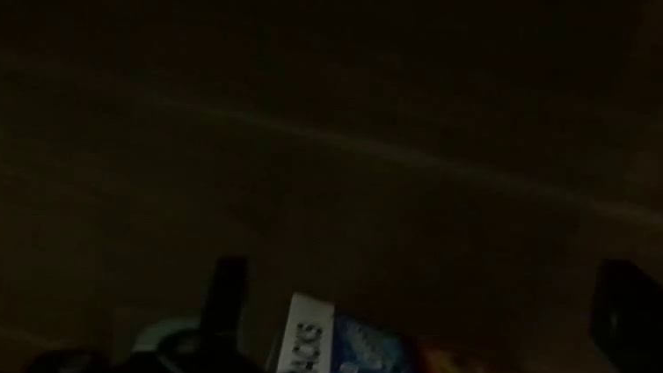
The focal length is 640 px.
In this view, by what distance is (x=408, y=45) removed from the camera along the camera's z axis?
0.545m

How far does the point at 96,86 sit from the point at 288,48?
18.2 cm

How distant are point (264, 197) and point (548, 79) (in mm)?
265

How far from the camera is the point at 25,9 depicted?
1.863ft

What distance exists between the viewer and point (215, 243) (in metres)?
0.609

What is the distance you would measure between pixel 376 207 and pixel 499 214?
10.8 centimetres

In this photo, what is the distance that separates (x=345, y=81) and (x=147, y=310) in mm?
298

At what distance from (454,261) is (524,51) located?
0.635ft

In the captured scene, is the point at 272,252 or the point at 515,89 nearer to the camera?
the point at 515,89

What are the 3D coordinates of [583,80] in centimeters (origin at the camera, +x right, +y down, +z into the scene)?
(20.7, -8.7, 54.2)

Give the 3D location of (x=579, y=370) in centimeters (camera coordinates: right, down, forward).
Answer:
(23.1, 17.2, 61.1)

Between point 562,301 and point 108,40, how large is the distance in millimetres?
471

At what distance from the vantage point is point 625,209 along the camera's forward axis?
0.567 metres

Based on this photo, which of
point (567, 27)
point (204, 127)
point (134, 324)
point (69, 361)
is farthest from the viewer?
point (134, 324)

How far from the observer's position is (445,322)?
0.611 meters

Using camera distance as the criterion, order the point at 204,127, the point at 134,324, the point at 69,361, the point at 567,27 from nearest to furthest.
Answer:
1. the point at 69,361
2. the point at 567,27
3. the point at 204,127
4. the point at 134,324

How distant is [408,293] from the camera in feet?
1.988

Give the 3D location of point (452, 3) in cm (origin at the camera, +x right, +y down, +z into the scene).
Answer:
(9.8, -15.0, 53.3)

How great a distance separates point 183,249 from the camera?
61.3cm

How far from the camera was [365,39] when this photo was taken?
54.7 cm

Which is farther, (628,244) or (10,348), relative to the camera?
(10,348)

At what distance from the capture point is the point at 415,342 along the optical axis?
60.1 cm
